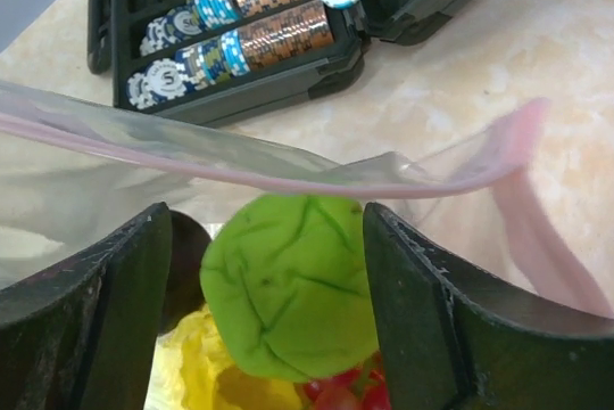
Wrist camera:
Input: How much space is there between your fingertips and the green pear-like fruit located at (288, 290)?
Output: about 2.8 cm
